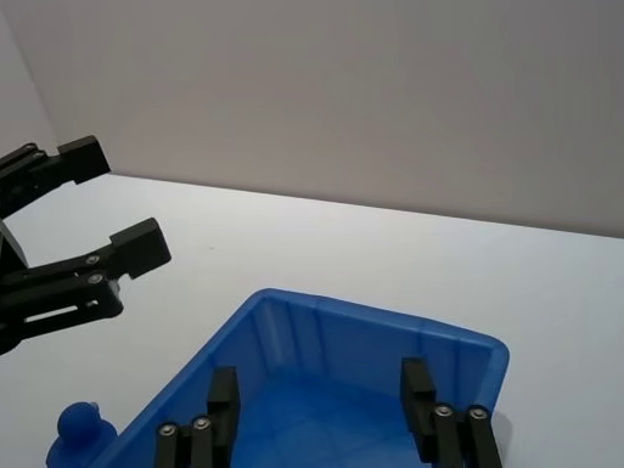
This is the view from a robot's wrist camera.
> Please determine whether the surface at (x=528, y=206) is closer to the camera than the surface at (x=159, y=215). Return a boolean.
true
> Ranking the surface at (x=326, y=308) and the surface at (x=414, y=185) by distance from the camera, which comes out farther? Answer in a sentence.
The farther one is the surface at (x=414, y=185).
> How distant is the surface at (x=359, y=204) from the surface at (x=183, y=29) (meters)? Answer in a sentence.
They're about 0.297m apart.
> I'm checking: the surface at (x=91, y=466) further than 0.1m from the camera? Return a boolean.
true
